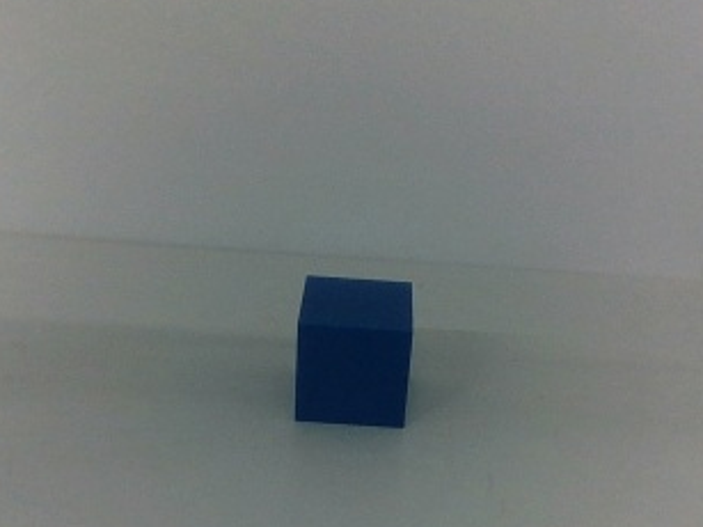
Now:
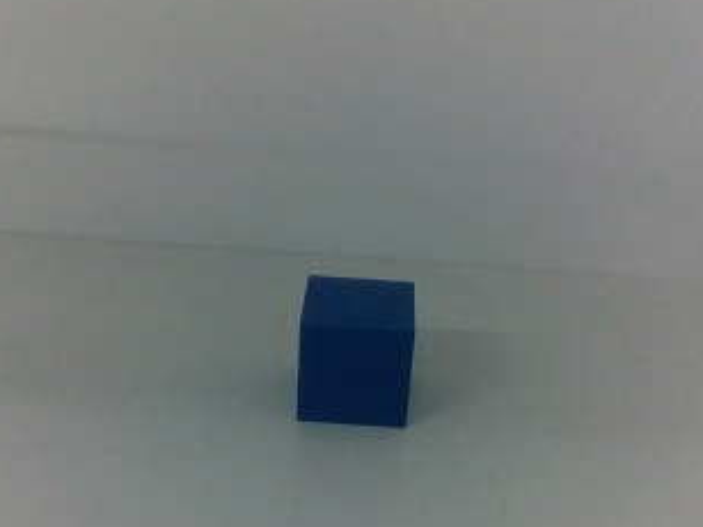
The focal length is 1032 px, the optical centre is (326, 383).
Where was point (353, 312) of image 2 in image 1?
[351, 313]
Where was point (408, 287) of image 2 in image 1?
[406, 287]
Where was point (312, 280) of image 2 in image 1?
[310, 280]
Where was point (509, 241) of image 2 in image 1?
[507, 241]
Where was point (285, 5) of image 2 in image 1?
[283, 4]
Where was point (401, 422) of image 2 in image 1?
[400, 423]
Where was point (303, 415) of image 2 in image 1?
[301, 416]
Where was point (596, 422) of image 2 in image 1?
[594, 422]
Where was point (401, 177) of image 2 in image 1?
[399, 177]
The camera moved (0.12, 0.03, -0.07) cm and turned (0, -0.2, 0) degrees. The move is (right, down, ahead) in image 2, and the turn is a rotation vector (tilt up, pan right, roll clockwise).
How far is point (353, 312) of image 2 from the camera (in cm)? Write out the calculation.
Same point in image 1: (351, 313)
Lens distortion: small
With the camera's turn undone = (351, 313) rotated by (0, 0.2, 0) degrees = (355, 313)
Disparity in x = 355 - 353 = 2 px, too small to triangulate
Depth by eye: about 46.1 cm
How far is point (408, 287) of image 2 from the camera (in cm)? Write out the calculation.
Same point in image 1: (406, 287)
Lens distortion: small
With the camera's turn undone = (406, 287) rotated by (0, 0.2, 0) degrees = (410, 287)
Disparity in x = 410 - 408 = 2 px, too small to triangulate
Depth by eye: about 48.5 cm
